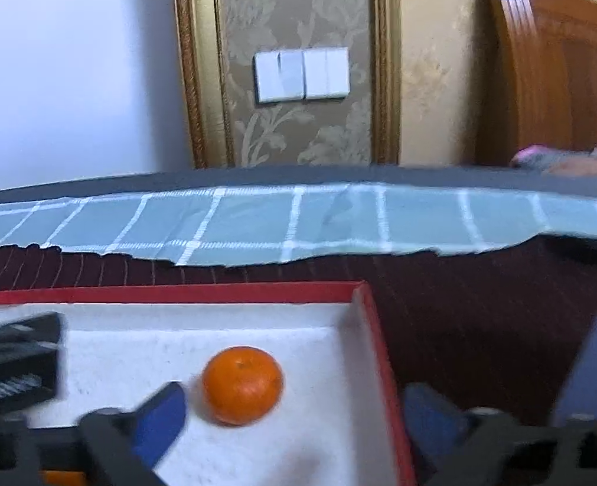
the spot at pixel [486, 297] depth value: 31.0 cm
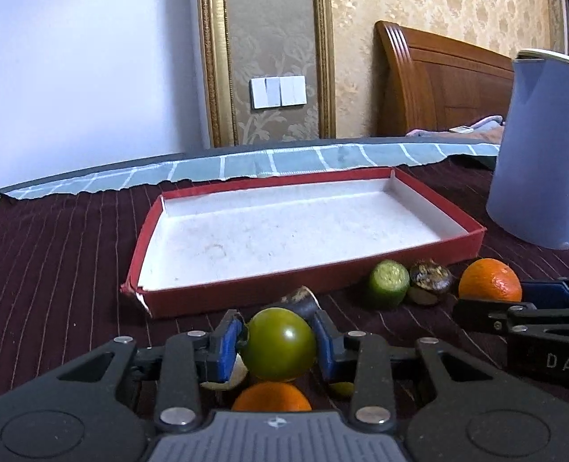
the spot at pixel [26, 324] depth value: 23.1 cm
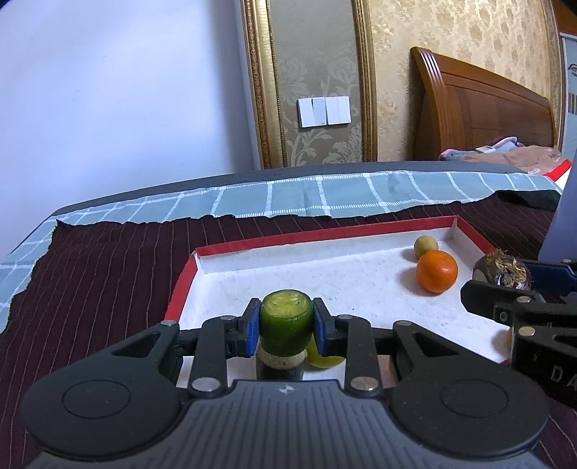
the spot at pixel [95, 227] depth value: 43.2 cm
